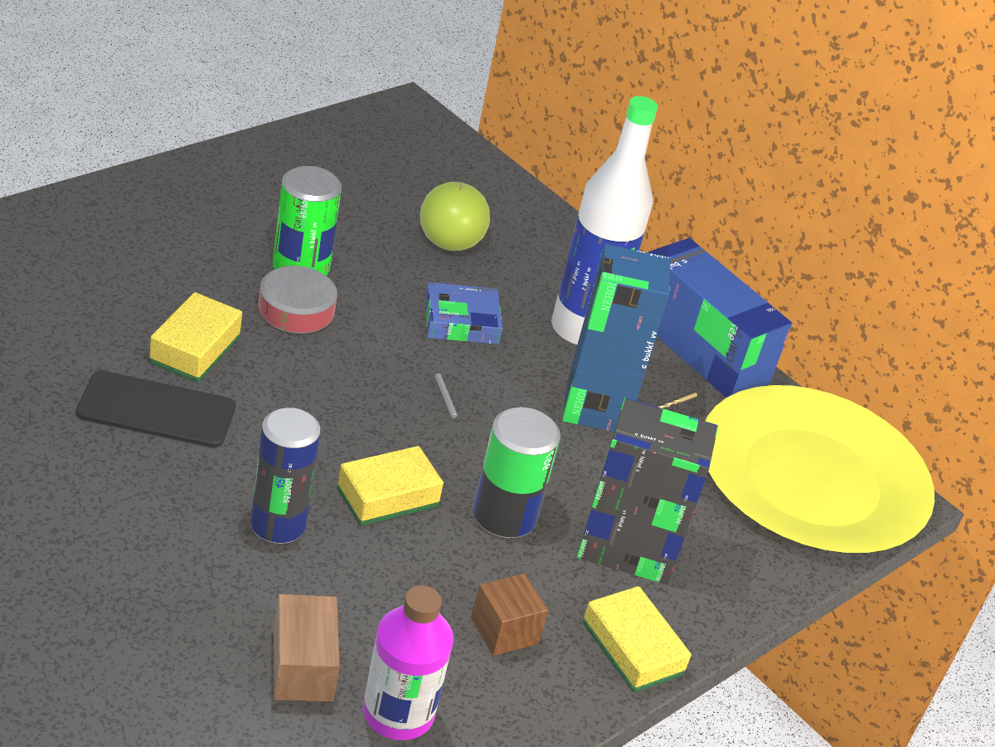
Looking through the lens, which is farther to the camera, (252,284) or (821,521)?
(252,284)

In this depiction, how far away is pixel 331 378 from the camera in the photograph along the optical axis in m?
1.797

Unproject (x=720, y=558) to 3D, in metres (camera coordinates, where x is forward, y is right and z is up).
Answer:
(1.694, 0.226, -0.186)

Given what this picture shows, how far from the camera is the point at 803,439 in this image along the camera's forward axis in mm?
1855

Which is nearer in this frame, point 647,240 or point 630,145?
point 630,145

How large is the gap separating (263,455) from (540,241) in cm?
63.4

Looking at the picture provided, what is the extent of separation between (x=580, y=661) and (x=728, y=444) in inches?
14.37

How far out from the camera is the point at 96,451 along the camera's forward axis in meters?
1.651

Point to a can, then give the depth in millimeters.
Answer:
(307,218), 1849 millimeters

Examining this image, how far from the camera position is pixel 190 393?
1727 mm

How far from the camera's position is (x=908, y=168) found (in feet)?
6.288

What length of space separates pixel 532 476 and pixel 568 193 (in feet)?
2.778

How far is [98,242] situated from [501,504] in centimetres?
59.9

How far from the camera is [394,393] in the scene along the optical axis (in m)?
1.797

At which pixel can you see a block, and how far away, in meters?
[509, 614], 1.519 meters

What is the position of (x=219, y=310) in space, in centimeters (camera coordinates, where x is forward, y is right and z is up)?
(179.0, -29.7, 6.7)

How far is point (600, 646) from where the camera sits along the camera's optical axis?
1.571m

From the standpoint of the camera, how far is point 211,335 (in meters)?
1.757

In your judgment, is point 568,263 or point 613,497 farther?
point 568,263
